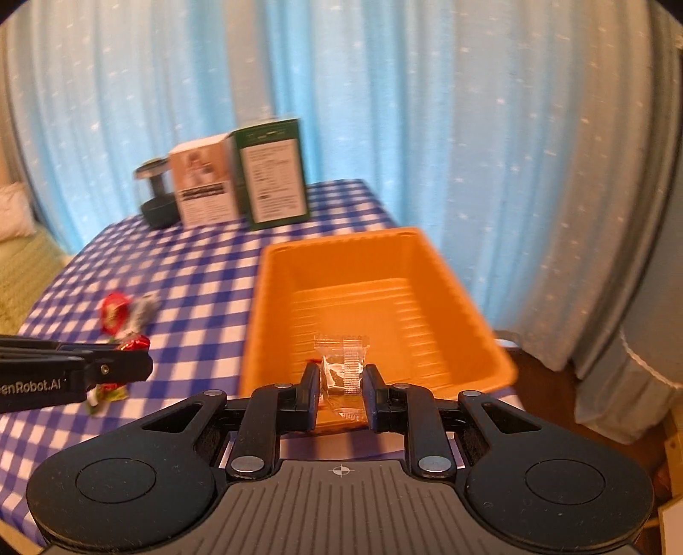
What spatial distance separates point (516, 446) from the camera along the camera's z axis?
0.058 metres

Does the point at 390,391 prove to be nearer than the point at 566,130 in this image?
Yes

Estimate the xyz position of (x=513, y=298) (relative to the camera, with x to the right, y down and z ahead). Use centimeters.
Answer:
(66.5, 1.1, 110.4)

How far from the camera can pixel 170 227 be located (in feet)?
2.247

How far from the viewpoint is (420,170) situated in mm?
831

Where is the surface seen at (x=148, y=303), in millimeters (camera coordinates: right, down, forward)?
(-291, 12, 423)

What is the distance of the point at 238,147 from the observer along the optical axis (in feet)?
1.661

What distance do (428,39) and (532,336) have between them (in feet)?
3.791

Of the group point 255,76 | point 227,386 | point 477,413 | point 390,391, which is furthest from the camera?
point 255,76

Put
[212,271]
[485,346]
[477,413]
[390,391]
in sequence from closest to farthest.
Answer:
[477,413], [390,391], [485,346], [212,271]

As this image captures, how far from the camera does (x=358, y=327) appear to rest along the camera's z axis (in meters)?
0.377

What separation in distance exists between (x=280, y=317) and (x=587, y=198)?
1.013 metres

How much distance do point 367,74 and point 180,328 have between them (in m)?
0.710

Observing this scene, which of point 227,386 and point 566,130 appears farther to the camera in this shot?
point 566,130

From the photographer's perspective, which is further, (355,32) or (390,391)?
(355,32)

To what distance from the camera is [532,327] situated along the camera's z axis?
1.150 metres

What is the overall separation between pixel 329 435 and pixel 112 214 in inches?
50.27

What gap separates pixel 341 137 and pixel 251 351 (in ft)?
2.265

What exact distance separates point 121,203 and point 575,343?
1.885 meters

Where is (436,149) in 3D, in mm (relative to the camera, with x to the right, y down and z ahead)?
(260, -399, 783)

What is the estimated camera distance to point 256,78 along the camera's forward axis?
2.134 ft

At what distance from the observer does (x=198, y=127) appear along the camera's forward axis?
81.9cm

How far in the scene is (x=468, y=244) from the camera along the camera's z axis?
3.020 ft
